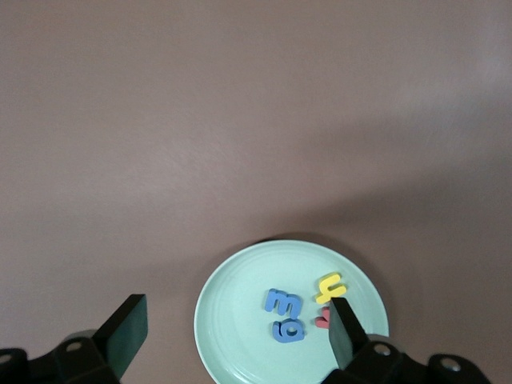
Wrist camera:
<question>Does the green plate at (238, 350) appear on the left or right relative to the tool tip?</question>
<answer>left</answer>
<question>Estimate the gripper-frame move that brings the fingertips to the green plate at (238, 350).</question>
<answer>left: 1.2 cm / down: 12.9 cm / forward: 17.4 cm</answer>
